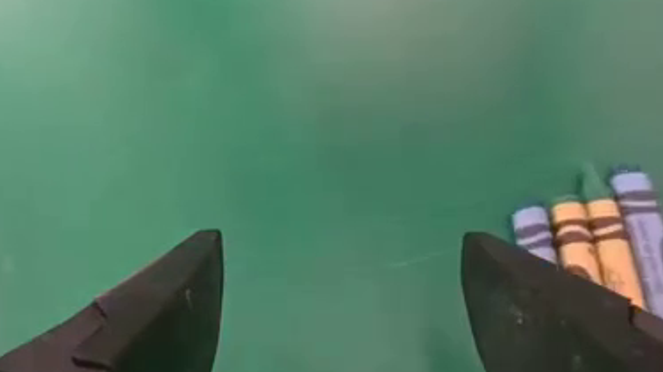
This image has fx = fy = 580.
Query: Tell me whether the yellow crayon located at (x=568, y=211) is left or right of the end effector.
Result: right
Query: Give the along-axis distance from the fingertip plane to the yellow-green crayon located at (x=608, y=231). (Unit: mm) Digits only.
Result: 30
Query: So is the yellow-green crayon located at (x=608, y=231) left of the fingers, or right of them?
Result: right
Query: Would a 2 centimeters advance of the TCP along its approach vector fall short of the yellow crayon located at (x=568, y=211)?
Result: Yes.
